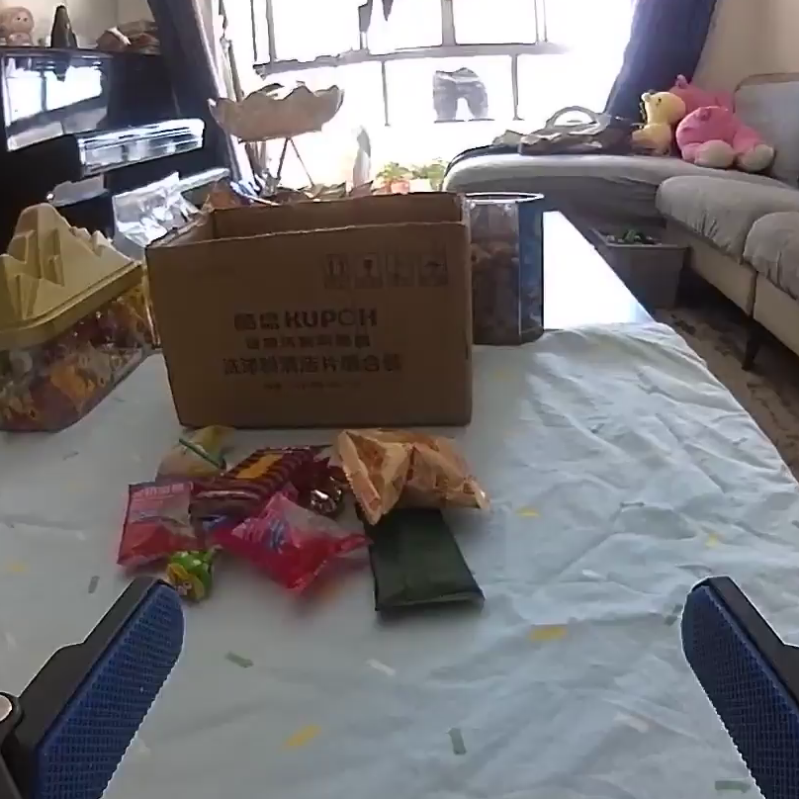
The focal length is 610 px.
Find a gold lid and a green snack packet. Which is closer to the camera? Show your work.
Gold lid: at (53, 272), depth ≈ 47.7 cm
Green snack packet: at (415, 563), depth ≈ 30.4 cm
Depths: 30.4 < 47.7
Answer: green snack packet
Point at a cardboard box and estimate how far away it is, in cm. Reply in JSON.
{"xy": [295, 312], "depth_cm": 41.0}
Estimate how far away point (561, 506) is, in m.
0.356
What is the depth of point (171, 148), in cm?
220.9
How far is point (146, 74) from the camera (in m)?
2.381
